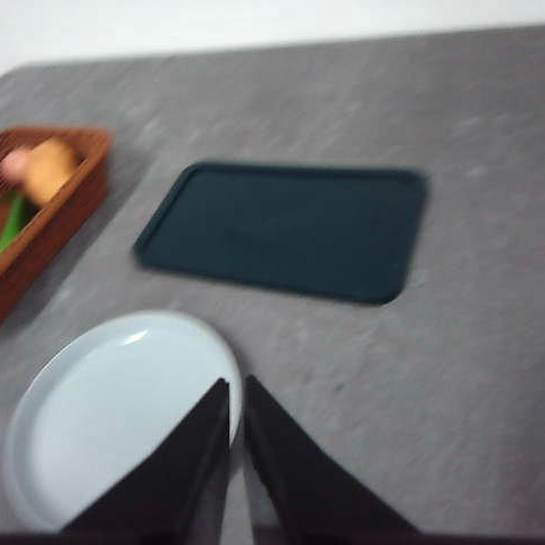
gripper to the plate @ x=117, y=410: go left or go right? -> That's left.
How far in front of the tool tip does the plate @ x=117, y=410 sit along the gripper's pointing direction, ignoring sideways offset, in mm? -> 233 mm ahead.
